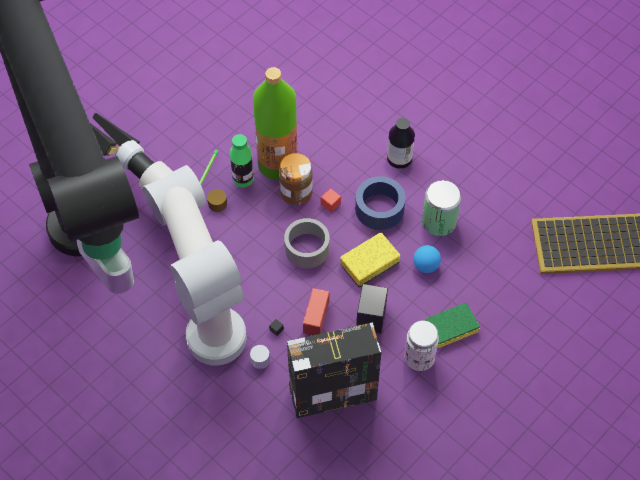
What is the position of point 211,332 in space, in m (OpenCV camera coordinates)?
(-0.209, 0.178, 2.364)

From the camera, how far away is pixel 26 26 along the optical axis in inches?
74.71

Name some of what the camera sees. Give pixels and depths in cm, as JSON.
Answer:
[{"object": "bottle", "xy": [400, 144], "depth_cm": 260.5}, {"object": "jar", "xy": [295, 179], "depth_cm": 254.8}]

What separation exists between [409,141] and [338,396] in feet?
1.955

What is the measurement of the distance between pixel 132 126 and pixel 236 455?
2.689 ft

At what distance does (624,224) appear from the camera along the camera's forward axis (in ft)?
8.497

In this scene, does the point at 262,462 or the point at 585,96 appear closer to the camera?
the point at 262,462

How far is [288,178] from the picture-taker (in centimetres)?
255.1

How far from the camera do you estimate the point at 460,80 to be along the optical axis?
280.8 cm

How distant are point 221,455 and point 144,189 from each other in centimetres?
56.9

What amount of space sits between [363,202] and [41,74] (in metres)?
0.878

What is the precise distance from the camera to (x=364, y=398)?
93.44 inches

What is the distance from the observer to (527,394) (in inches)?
94.59

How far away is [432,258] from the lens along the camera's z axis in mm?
2502

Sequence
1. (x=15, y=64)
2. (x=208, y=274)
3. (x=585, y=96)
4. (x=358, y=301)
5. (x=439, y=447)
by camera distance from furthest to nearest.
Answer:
(x=585, y=96) > (x=358, y=301) > (x=439, y=447) > (x=208, y=274) > (x=15, y=64)

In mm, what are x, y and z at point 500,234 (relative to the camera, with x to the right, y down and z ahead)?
(382, -12, 2593)

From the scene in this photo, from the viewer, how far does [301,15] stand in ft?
9.547

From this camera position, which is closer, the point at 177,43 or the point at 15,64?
the point at 15,64
